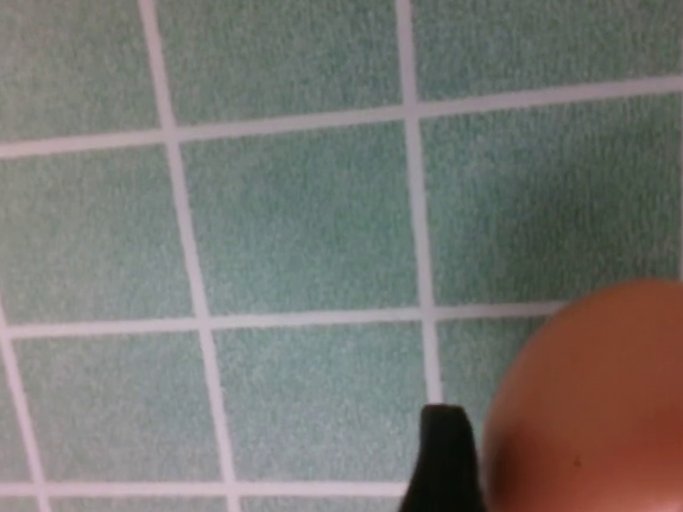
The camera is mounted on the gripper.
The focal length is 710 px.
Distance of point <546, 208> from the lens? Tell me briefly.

Along the camera's viewing axis, point <546, 208> is 13.9 centimetres out.

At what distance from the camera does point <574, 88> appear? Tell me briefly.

The estimated depth of point <574, 88> from the camera is 13.2 centimetres.

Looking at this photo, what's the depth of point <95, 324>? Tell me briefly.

Point <95, 324> lies at roughly 16.2 centimetres from the camera.

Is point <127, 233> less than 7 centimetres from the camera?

No

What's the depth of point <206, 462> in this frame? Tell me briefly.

The estimated depth of point <206, 462> from the camera is 16.8 centimetres.

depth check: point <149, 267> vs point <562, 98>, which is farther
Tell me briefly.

Depth comparison of point <149, 267> and point <562, 98>: the farther is point <149, 267>.

